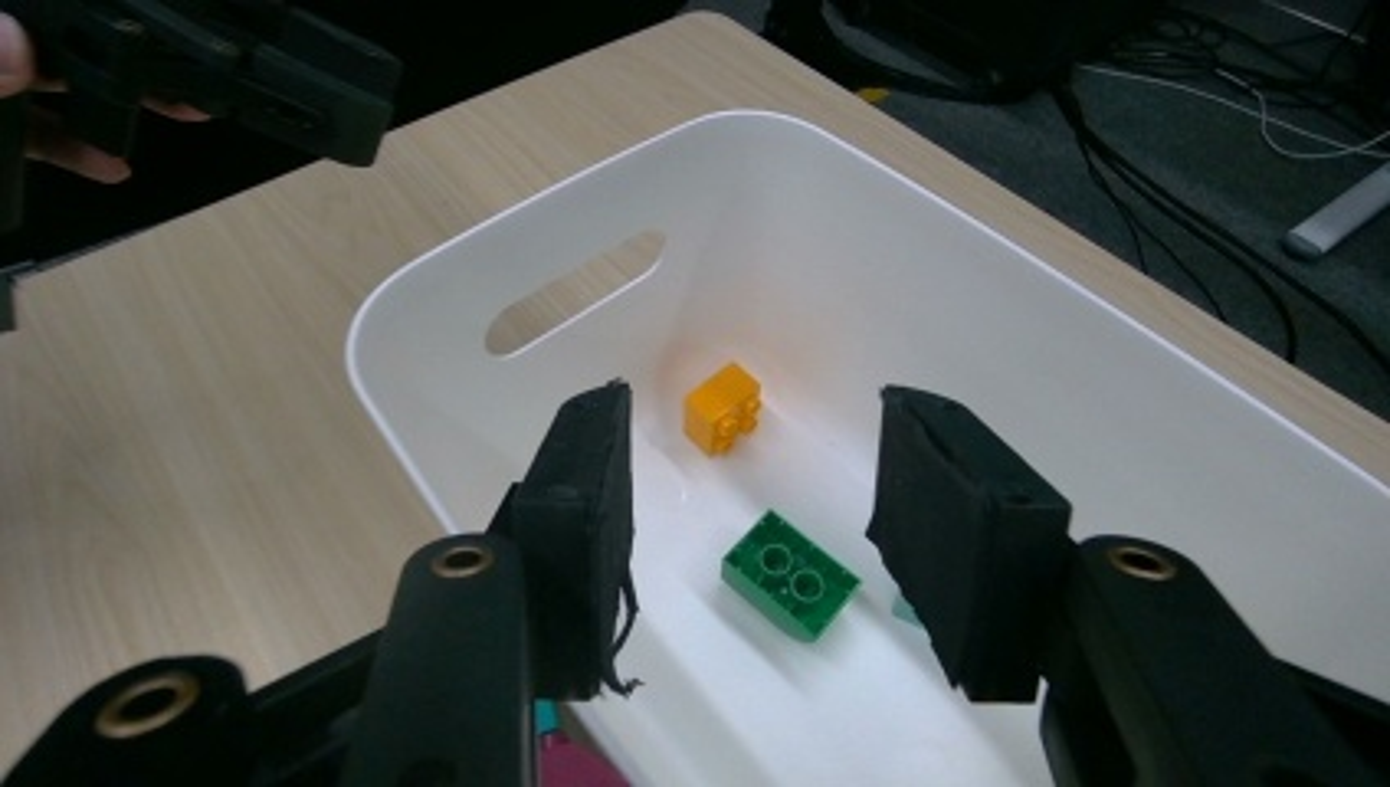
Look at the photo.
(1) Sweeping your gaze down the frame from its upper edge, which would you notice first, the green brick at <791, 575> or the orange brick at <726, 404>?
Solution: The orange brick
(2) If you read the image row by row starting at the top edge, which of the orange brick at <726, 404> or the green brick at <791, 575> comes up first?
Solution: The orange brick
